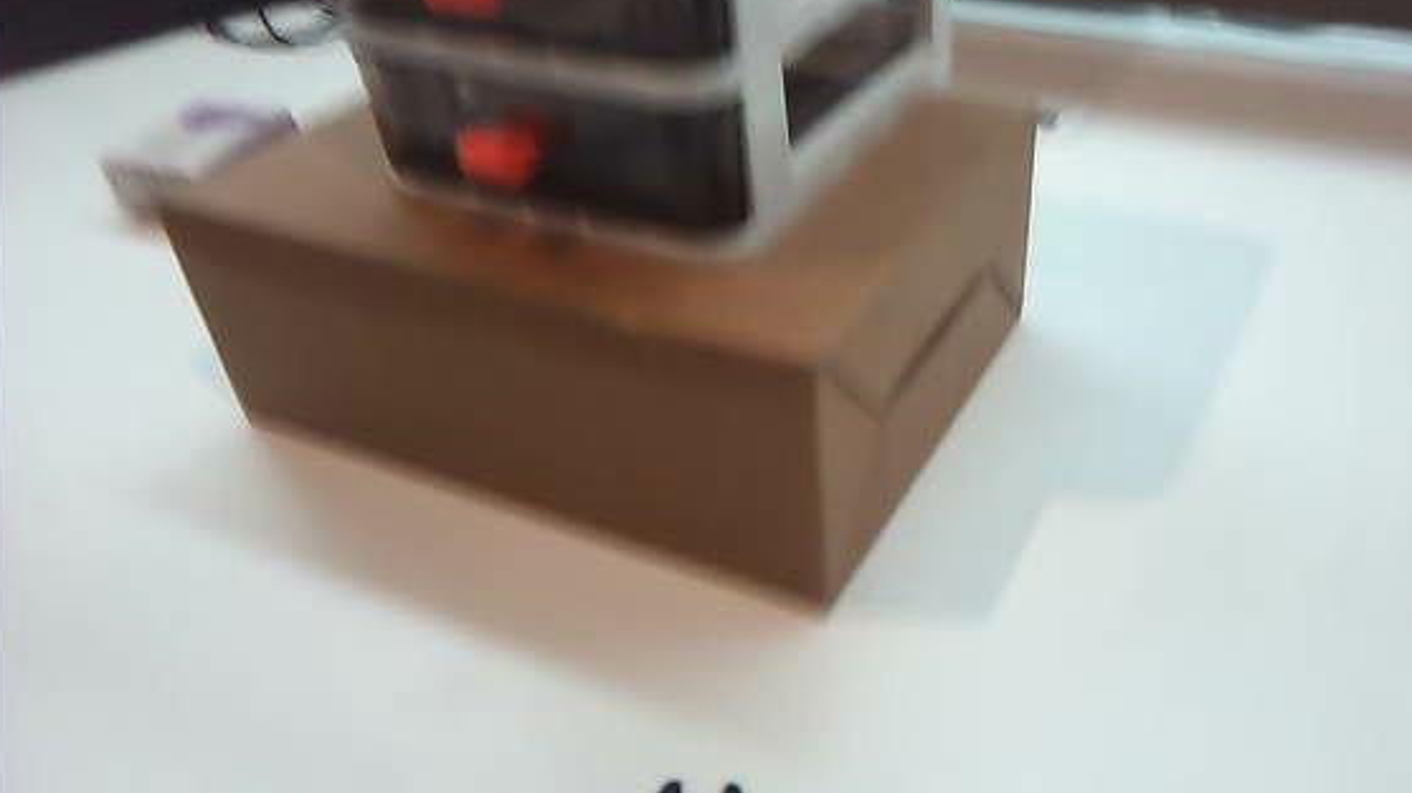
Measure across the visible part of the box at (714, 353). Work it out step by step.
Actual span: about 27.0 cm
Edge pixels: (225, 366), (998, 346)
Span in pixels = sqrt((998 - 225)^2 + (366 - 346)^2) = 773 px
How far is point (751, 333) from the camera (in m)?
0.288
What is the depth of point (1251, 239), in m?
0.485
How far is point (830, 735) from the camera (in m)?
0.295
